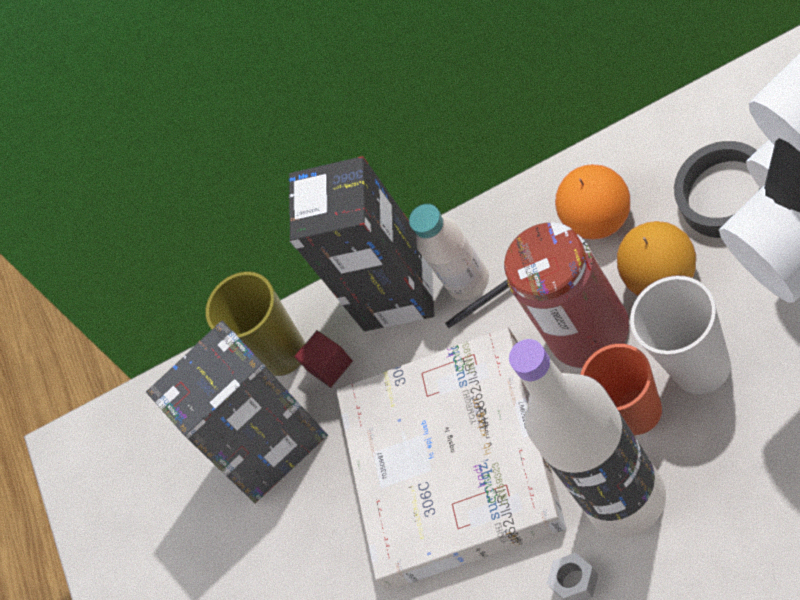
### What's the range from the camera to the cup at pixel (678, 325)? Roughly is fine.
2.1 m

### Of the point at (51, 197) and the box at pixel (360, 244), which has the smaller depth?
the box at pixel (360, 244)

### Tell me the distance from the viewpoint to the point at (543, 133). Roughly is fine.
2.8 m

### Where along the depth axis is the nut at pixel (567, 567), counting from the camera? Roughly is fine.
2.1 m

### distance camera the jar at pixel (564, 292)
Roughly is fine.
2.1 m

### Estimate the camera's range to the point at (298, 284). Roughly is fine.
2.9 m

### Could you work out the distance between the point at (543, 133) and the nut at pixel (567, 567)? Roughly is fine.
0.9 m

### Find the distance between the point at (247, 437) and the camera. Roughly is fine.
2.2 m

